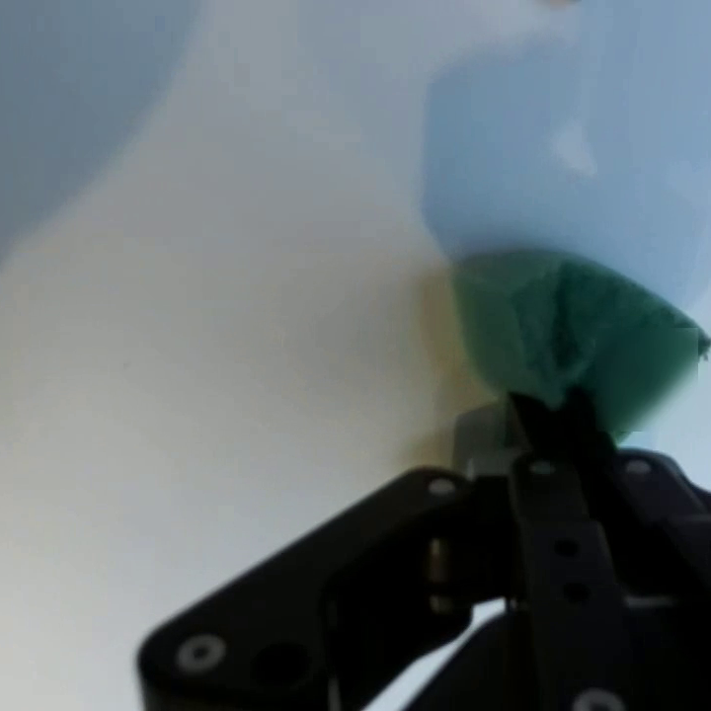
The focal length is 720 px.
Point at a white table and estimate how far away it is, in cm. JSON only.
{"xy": [191, 396], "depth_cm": 16.4}
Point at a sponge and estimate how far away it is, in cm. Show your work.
Position in the image: (626, 327)
Opposite edges: (453, 289), (681, 382)
Apparent size = √((681 − 453)² + (382 − 289)²) = 246 px
True size ≈ 5.6 cm
Depth = focal length × true size ÷ apparent size = 720 × 5.6 ÷ 246 = 16.4 cm
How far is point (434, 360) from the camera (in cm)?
17.4
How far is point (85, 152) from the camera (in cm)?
14.5
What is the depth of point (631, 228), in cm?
17.5
